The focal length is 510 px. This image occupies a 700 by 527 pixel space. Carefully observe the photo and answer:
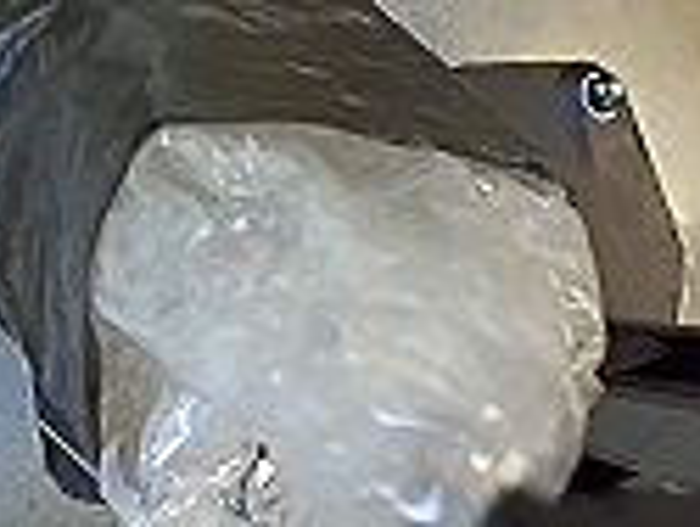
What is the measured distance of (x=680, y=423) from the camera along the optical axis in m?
0.193

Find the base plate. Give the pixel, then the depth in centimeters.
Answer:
(579,154), 55.5 centimeters

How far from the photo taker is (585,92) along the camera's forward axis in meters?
0.570

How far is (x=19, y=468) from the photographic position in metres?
0.634

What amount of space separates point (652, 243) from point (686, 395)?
42.4cm

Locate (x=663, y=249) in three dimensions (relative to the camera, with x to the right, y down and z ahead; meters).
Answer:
(0.354, -0.016, 0.575)

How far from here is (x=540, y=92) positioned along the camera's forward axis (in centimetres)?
53.8

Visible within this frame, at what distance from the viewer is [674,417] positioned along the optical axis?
195mm

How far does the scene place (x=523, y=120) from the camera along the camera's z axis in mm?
518

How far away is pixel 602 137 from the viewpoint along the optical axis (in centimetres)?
56.9

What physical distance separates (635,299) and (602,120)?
203 mm

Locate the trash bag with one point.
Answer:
[2,170]

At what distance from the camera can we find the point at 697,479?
7.37 inches

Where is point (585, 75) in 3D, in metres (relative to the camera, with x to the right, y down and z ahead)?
(0.256, -0.204, 0.553)
